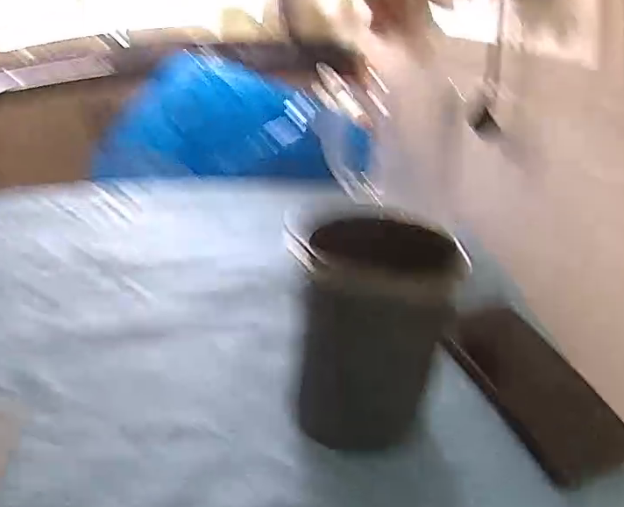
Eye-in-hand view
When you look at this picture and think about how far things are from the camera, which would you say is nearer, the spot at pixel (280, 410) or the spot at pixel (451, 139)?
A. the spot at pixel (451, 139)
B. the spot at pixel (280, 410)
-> B
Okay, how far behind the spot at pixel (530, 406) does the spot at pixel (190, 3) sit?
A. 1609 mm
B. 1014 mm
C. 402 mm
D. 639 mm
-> A
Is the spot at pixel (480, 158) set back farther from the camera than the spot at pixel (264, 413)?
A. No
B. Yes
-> B
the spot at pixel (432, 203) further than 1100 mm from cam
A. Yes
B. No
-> B
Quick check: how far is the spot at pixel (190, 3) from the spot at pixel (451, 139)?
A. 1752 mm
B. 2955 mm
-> A
